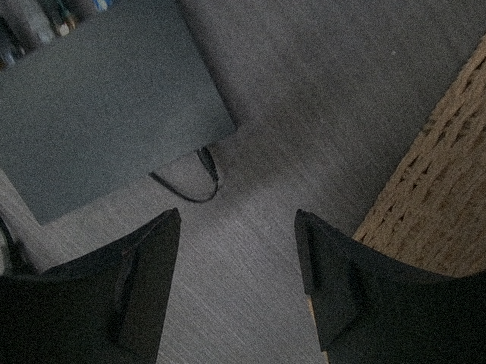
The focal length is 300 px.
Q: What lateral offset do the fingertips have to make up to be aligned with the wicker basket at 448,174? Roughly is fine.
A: 12 cm to the right.
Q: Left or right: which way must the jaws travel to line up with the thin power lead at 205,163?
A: From what I can see, left.
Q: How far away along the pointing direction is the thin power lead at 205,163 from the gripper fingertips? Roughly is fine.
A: 6 cm.
